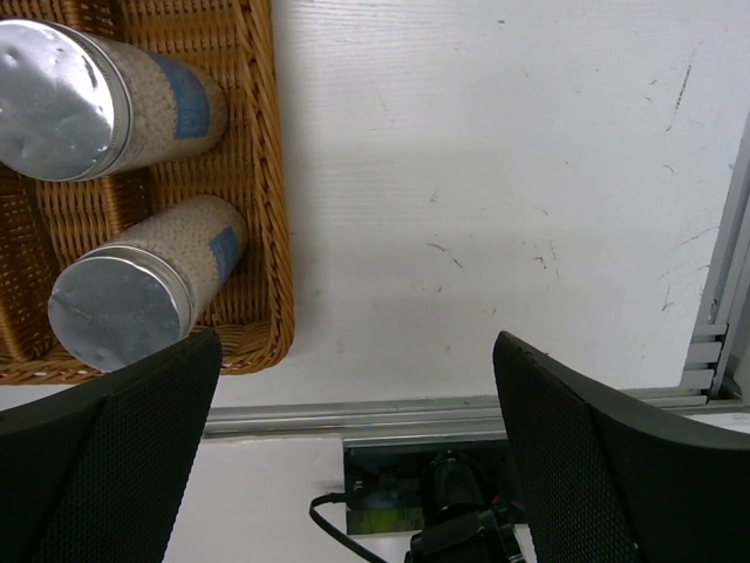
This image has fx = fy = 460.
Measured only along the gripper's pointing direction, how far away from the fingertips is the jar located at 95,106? about 0.079 m
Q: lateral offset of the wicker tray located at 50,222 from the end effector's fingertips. 0.232 m left
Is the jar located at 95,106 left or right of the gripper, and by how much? 0.099 m left
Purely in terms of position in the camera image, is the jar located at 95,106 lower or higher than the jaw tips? higher
